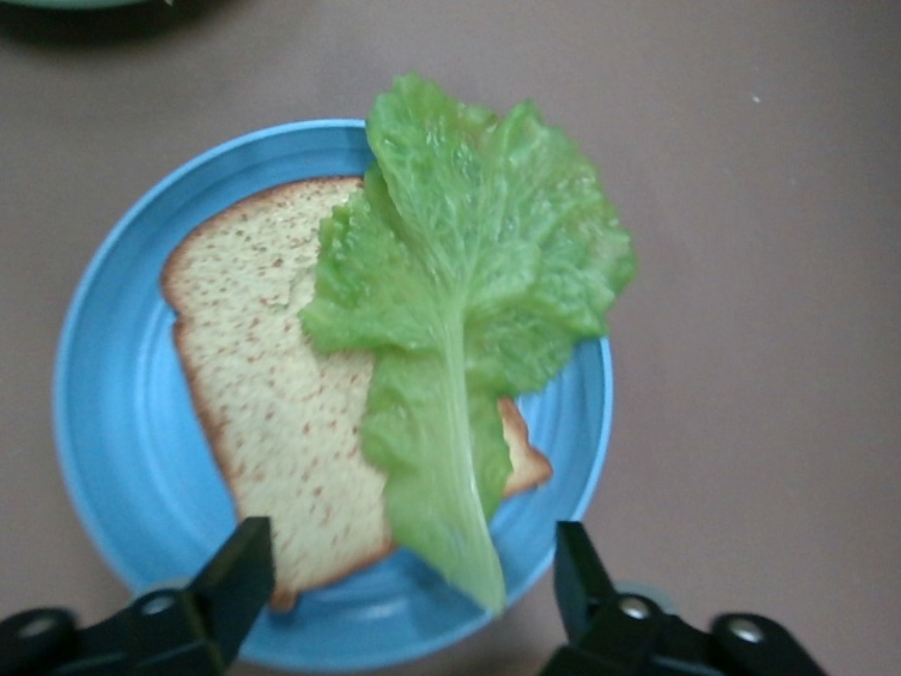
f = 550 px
[request] Could you tell me how far to the left or right the lettuce leaf @ (480,257) is from the fingers in inches? Just the number. Count left as positive.
[reply] -0.8
[request] Tell me whether the blue plate @ (148,493) is left or right of the end effector.
[reply] left
[request] Robot self-check: advance 2.3 in in gripper direction; still short of the blue plate @ (148,493)? Answer yes or no.
[reply] no
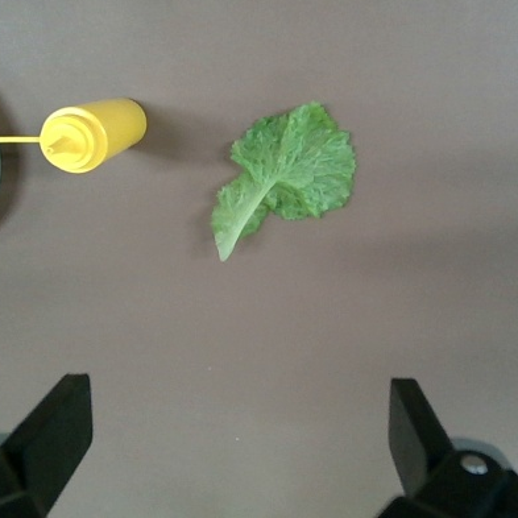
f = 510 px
[request] Could you tell me how far to the left or right the leaf @ (294,156) is from the fingers in inches? Just the number. Use signs: + is left.
[reply] -1.2
[request] Robot self-check: advance 19 in in gripper direction; still short of the leaf @ (294,156)? Answer yes or no.
[reply] no
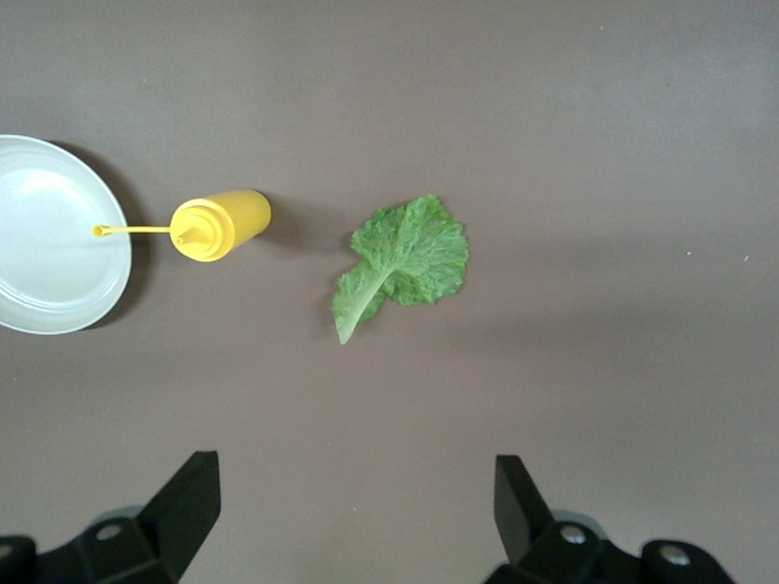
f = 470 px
[request] Could you tell me how far to the left or right the leaf @ (412,246) is from the fingers in inches? Just the number. Count left as positive.
[reply] -1.3
[request] Robot self-check: advance 19 in in gripper direction; still short of the leaf @ (412,246)? Answer yes or no.
[reply] no
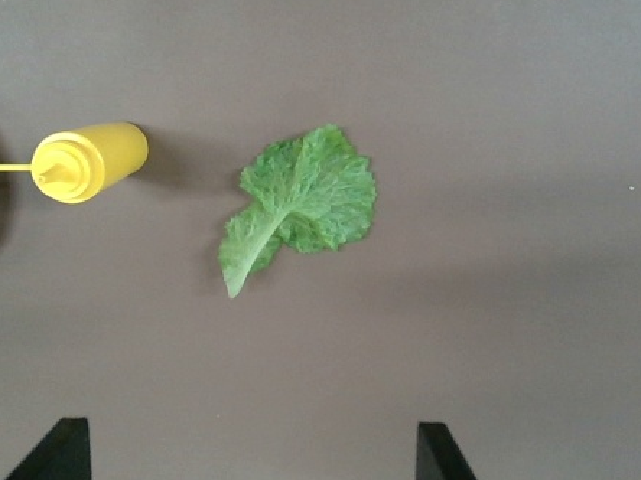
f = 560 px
[request] Could you tell me how far to the left or right the leaf @ (309,185) is from the fingers in inches? Just the number. Count left as positive.
[reply] -1.1
[request] Robot self-check: advance 30 in in gripper direction; still short of the leaf @ (309,185)? Answer yes or no.
[reply] no
